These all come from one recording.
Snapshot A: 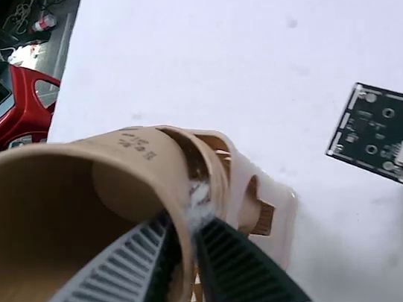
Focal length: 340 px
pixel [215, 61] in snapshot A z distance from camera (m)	0.402
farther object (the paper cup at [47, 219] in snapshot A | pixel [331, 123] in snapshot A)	pixel [331, 123] in snapshot A
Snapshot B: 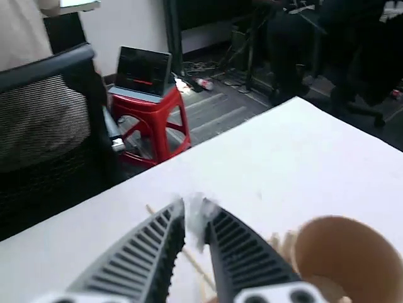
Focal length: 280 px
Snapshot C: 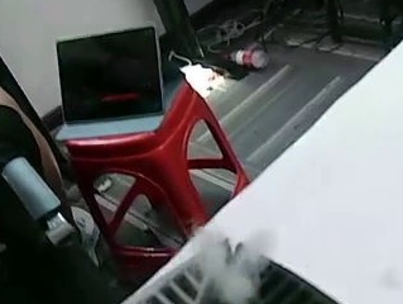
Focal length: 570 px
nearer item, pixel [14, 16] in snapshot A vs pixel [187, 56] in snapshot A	pixel [187, 56] in snapshot A
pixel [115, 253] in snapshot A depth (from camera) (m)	0.099
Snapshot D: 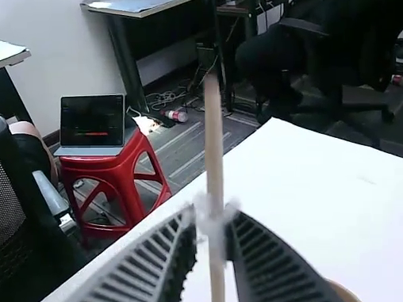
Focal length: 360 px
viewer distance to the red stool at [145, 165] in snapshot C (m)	1.277
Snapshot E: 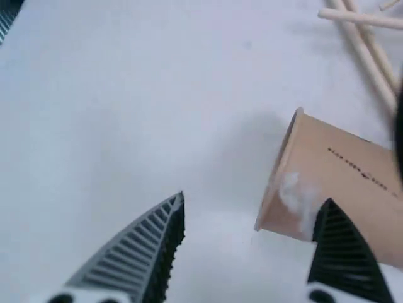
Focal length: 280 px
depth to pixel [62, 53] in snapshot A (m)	1.915
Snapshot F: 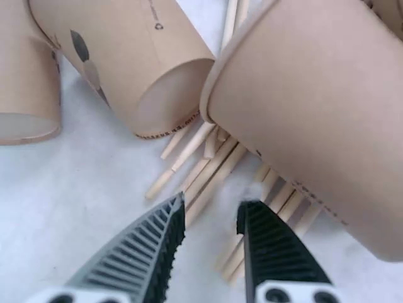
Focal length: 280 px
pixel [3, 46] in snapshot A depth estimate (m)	2.127
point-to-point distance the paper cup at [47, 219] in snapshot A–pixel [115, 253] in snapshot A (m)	0.057
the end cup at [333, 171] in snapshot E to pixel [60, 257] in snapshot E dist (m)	0.289
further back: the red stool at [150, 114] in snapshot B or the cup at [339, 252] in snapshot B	red stool
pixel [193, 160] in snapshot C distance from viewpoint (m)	1.645
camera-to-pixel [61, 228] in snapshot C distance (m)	0.704
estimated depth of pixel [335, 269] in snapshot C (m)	0.409
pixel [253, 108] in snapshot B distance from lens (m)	2.078
